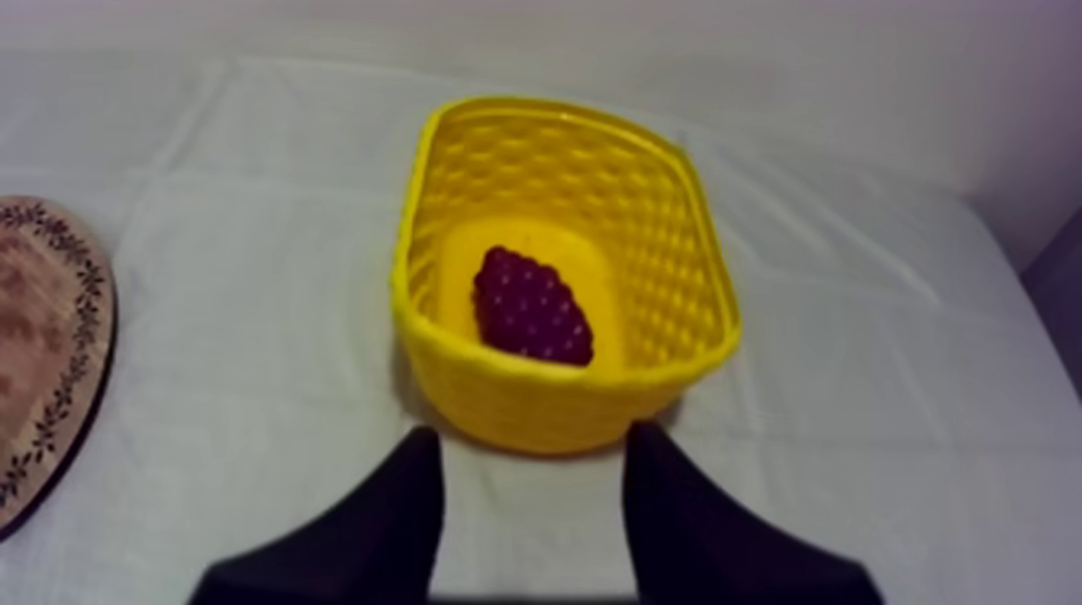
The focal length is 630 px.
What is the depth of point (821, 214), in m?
0.593
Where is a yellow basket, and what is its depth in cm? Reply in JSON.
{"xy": [549, 181], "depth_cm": 45.0}
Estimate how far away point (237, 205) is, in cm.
43.3
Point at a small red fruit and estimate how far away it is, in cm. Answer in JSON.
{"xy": [532, 321], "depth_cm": 37.0}
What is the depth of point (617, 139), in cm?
42.1
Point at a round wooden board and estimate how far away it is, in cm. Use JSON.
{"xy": [58, 296], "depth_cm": 33.5}
